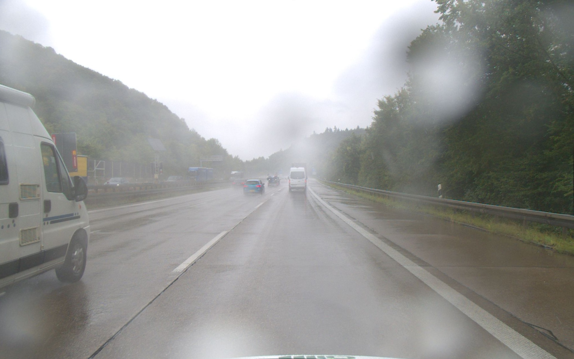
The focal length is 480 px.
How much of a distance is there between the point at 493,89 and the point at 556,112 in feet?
9.36

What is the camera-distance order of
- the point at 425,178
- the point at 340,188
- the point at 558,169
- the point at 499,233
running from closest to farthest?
1. the point at 499,233
2. the point at 558,169
3. the point at 425,178
4. the point at 340,188

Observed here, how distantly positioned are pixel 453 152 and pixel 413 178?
34.3 feet

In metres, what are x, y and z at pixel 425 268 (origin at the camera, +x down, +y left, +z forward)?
(1.47, -2.24, 8.09)

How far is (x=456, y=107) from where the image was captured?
27325 mm

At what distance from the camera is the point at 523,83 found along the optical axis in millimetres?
21823

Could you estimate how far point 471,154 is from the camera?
81.8 feet

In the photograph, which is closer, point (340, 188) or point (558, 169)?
point (558, 169)

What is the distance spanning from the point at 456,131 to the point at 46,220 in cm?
2504

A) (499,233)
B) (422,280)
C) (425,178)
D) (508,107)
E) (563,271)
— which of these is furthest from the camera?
(425,178)

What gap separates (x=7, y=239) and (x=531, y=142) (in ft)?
67.8

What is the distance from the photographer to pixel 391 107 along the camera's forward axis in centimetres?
4767

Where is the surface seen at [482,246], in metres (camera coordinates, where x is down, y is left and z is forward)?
(1.49, -4.27, 10.77)

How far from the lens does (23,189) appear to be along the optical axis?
5.57m

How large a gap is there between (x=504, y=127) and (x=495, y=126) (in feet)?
3.77

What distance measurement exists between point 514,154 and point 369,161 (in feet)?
138

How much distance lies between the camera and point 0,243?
5042 millimetres

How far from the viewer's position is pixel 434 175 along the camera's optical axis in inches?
1304

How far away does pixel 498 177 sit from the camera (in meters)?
23.1

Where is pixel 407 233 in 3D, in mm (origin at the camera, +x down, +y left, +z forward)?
(1479, -3148, 13122)

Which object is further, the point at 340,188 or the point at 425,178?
the point at 340,188

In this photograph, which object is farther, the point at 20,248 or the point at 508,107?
the point at 508,107

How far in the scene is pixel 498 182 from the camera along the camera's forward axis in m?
23.0
